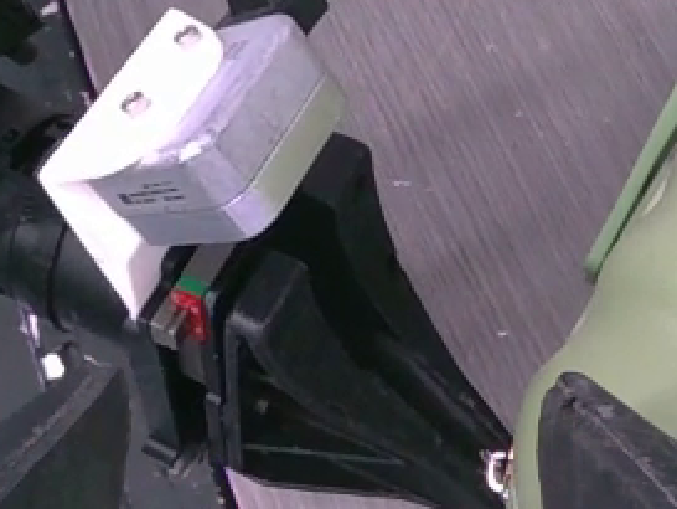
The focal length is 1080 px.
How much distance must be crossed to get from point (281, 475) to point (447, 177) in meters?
0.179

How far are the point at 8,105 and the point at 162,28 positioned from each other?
0.092 m

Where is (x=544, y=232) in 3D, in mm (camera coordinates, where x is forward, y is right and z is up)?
(442, 85, 9)

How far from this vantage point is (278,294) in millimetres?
250

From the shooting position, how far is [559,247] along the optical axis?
43.8 cm

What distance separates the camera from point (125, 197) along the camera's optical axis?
22.3cm

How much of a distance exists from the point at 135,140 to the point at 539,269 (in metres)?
0.259

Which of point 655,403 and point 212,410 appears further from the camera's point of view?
point 212,410

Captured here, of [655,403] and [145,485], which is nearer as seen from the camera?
[655,403]

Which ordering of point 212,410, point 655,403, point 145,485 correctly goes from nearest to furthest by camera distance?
point 655,403, point 212,410, point 145,485

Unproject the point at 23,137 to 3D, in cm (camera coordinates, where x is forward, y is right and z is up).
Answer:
(28.6, -8.4, 3.1)

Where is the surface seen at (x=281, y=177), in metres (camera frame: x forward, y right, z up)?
(0.214, -0.011, 0.015)

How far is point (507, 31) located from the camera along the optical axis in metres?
0.469

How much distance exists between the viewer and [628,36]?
0.455 metres

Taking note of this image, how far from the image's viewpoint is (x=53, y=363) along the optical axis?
1.566ft

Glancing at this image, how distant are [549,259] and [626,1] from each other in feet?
0.388

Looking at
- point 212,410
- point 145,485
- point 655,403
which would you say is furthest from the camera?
point 145,485

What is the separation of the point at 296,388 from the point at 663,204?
0.104m

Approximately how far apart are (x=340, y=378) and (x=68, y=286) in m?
0.075

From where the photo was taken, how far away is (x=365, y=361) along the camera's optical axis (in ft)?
0.968

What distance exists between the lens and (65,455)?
4.64 inches

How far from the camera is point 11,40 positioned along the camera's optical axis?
341 mm
